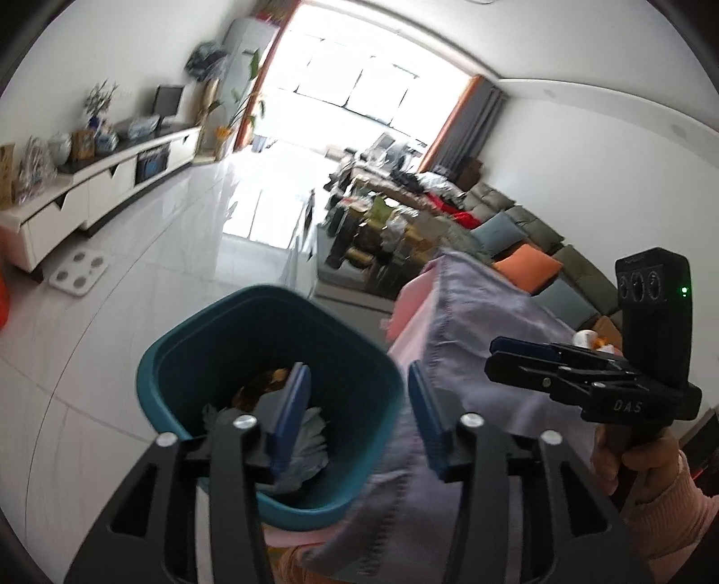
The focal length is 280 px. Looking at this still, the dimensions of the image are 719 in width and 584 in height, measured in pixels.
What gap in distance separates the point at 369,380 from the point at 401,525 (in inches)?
6.91

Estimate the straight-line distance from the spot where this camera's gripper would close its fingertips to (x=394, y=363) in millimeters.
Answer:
135

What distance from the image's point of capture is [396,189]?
2260mm

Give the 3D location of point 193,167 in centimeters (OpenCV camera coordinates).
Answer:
(-159.7, -125.0, 207.6)

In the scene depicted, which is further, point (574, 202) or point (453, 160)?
point (453, 160)

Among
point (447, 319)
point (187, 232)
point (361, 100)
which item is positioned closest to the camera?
point (447, 319)

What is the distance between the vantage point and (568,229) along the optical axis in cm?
185.1

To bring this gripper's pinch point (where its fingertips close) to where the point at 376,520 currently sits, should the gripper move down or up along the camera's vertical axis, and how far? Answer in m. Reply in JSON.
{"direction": "down", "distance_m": 0.074}

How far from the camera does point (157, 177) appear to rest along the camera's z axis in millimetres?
1480

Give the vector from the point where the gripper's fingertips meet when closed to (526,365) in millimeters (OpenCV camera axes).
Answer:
(96, 4, 7)

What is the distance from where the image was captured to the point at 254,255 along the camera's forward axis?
146.6cm

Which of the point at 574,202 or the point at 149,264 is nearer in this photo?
the point at 149,264

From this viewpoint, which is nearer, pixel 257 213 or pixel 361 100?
pixel 257 213

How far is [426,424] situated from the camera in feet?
0.274

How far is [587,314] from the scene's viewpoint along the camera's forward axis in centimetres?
129.6

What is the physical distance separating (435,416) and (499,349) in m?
0.140

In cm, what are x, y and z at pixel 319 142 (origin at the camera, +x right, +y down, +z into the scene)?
(-69.3, -262.3, 408.2)

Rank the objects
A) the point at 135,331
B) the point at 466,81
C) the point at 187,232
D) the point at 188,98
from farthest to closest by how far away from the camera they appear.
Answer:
1. the point at 466,81
2. the point at 188,98
3. the point at 187,232
4. the point at 135,331

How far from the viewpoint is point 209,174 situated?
6.847 ft

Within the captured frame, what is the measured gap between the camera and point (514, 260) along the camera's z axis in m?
1.854

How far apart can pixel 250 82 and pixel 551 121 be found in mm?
3364

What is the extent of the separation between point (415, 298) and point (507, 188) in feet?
9.730

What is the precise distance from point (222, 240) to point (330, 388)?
4.752ft

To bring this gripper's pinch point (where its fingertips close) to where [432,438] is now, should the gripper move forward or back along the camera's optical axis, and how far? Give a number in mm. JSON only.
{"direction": "back", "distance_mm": 55}

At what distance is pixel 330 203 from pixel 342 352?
123.5 cm

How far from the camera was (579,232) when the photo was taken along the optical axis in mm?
1736

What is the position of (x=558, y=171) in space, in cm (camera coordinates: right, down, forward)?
(195.3, -125.3, 200.1)
